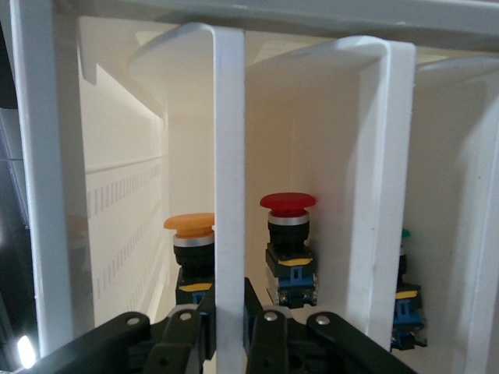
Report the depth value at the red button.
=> Maybe 20.4 cm.
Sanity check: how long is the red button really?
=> Somewhere around 3.7 cm.
